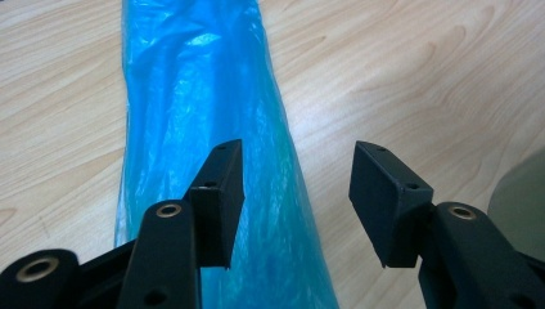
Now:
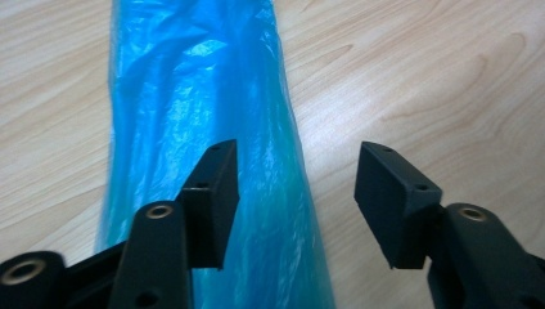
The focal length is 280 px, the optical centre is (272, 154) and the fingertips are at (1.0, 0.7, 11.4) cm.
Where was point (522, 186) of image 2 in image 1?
[464, 140]
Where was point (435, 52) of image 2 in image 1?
[393, 41]
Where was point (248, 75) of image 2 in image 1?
[240, 61]
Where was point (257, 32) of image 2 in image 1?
[246, 25]
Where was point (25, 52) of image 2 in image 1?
[46, 46]
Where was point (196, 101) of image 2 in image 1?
[196, 81]
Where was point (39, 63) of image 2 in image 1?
[59, 55]
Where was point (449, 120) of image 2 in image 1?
[405, 92]
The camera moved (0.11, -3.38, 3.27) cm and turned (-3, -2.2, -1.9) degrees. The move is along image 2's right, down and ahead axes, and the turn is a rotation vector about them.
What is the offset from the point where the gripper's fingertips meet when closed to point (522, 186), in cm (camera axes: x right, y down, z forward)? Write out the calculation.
In image 1: (464, 140)
Lens distortion: small
Without the rotation = (464, 140) rotated by (3, 2.2, 1.9) degrees = (482, 131)
Disparity in y = 131 - 186 = -55 px
Pixels from centre = 131 - 154 = -23 px
Depth = (focal length * move down - pixels from centre * move ahead) / disparity = (280 * (-3.38) - (-23) * 3.27) / (-55) = (-946.4 - (-75.21)) / (-55) = -871.19 / (-55) = 15.8 cm
Right of the camera ~ 14.3 cm
Down from the camera ~ 1.8 cm
From the fingertips = (right, down, depth) - fingertips = (14.3, 1.8, 15.8) - (1.0, 0.7, 11.4) = (13.3, 1.1, 4.4) cm
Would the fingertips close on that exact spot? no
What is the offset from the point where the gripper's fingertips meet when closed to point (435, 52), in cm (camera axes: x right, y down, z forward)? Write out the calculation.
In image 1: (393, 41)
Lens distortion: small
Without the rotation = (393, 41) rotated by (3, 2.2, 1.9) degrees = (413, 26)
Disparity in y = 26 - 52 = -26 px
Pixels from centre = 26 - 154 = -128 px
Depth = (focal length * move down - pixels from centre * move ahead) / disparity = (280 * (-3.38) - (-128) * 3.27) / (-26) = (-946.4 - (-418.56)) / (-26) = -527.84 / (-26) = 20.3 cm
Right of the camera = (x - centre x) * depth / focal length = (435 - 272) * 20.3 / 280 = 11.8 cm
Down from the camera = (y - centre y) * depth / focal length = (52 - 154) * 20.3 / 280 = -7.4 cm
From the fingertips = (right, down, depth) - fingertips = (11.8, -7.4, 20.3) - (1.0, 0.7, 11.4) = (10.8, -8.1, 8.9) cm
Would the fingertips close on that exact spot? no
